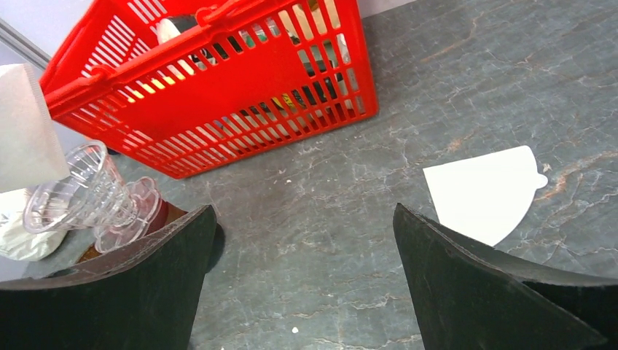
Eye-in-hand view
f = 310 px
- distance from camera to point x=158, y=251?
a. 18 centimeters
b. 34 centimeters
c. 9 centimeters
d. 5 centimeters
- c
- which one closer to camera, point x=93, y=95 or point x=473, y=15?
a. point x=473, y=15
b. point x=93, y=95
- b
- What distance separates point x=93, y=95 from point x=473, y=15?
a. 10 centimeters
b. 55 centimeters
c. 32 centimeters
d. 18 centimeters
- b
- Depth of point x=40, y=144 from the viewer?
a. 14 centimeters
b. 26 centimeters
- b
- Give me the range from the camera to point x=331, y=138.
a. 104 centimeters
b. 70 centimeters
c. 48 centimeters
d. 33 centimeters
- c
